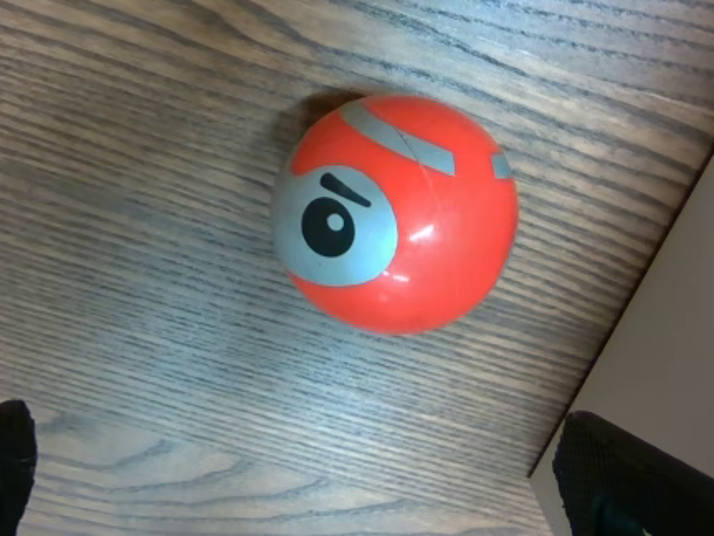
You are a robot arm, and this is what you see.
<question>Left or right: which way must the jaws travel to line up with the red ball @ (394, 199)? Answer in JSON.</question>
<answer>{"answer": "right"}</answer>
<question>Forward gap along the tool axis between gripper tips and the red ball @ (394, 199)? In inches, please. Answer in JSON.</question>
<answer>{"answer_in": 1.2}</answer>
